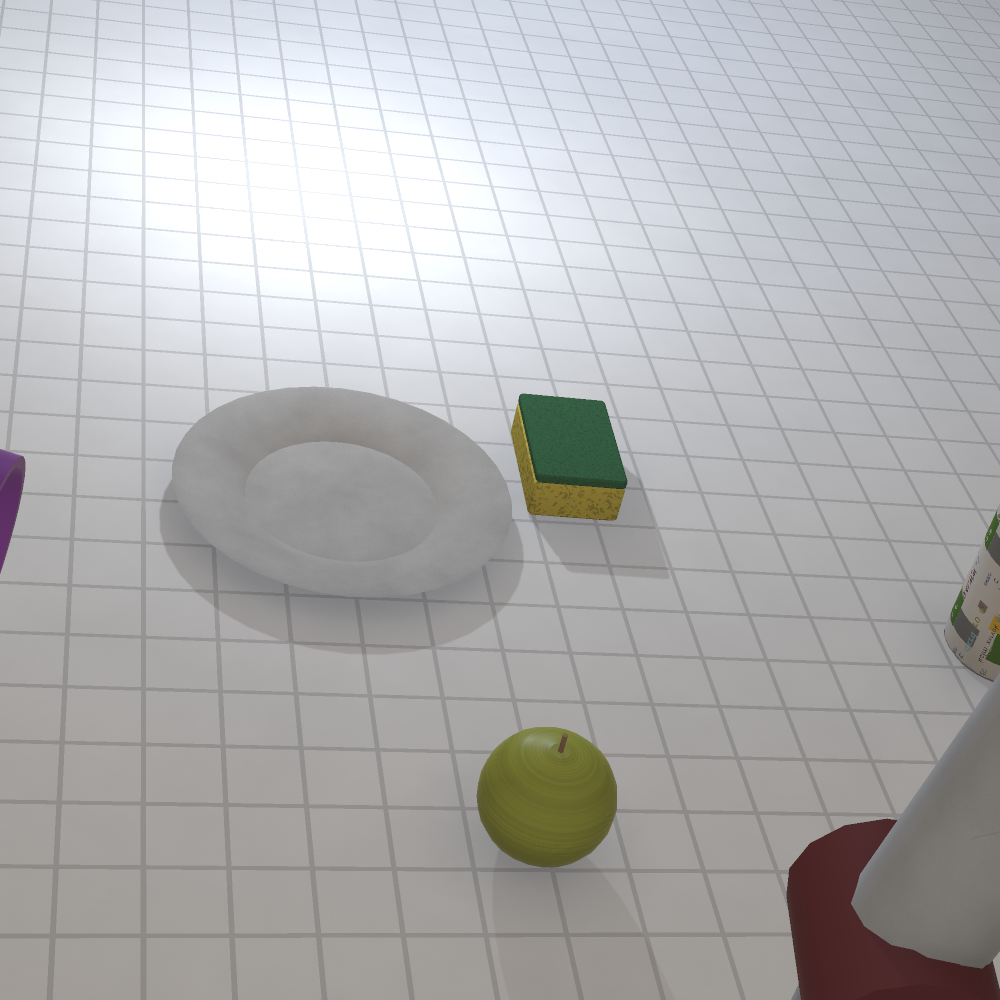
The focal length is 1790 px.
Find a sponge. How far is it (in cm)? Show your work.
Location: (568, 457)
Edges: (515, 453), (621, 461)
Size in pixels = sqrt((621 - 515)^2 + (461 - 453)^2) = 106 px
True size ≈ 6.7 cm
Distance from the camera = focal length * true size / size in pixels = 1790 * 6.7 / 106 = 113.1 cm
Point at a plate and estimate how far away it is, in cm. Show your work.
Location: (341, 492)
Edges: (172, 464), (511, 520)
Size in pixels = sqrt((511 - 172)^2 + (520 - 464)^2) = 344 px
True size ≈ 19.7 cm
Distance from the camera = focal length * true size / size in pixels = 1790 * 19.7 / 344 = 102.5 cm
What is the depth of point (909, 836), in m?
0.578
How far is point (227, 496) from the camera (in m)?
1.017
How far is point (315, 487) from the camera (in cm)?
104.7
